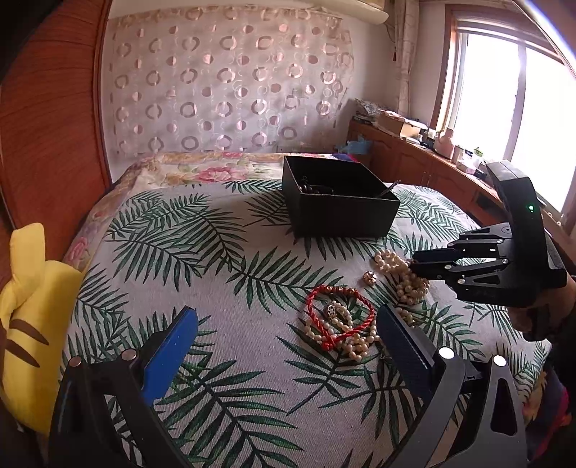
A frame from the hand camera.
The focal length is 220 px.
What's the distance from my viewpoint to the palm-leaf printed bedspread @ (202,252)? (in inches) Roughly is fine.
9

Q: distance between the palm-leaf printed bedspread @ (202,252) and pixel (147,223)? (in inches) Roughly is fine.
4

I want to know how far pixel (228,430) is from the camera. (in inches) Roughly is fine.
4

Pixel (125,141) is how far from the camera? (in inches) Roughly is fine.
58

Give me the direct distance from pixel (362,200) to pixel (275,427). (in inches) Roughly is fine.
9

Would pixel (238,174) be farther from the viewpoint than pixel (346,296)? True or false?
true

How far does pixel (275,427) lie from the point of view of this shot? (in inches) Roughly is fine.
4

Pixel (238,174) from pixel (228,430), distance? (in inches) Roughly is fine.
45

